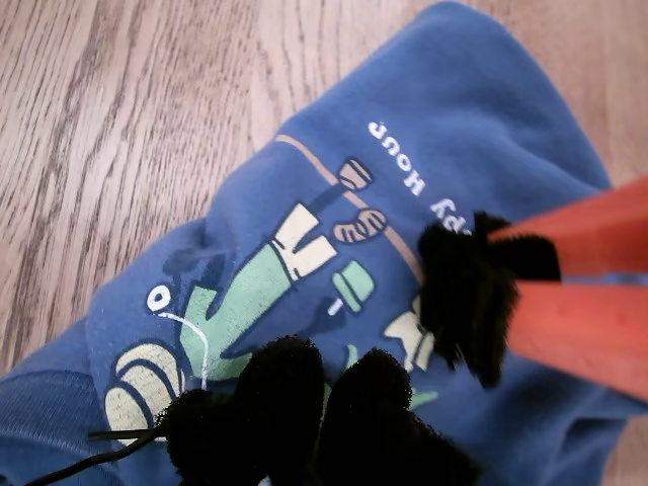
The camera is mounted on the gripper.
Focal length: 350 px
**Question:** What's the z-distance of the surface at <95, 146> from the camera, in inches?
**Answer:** 6 inches

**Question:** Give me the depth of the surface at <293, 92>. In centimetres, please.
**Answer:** 19 centimetres

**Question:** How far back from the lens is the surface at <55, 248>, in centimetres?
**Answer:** 15 centimetres

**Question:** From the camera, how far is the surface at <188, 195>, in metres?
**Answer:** 0.17 metres

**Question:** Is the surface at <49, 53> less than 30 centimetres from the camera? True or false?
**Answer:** True

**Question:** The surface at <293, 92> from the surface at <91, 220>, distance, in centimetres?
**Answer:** 12 centimetres

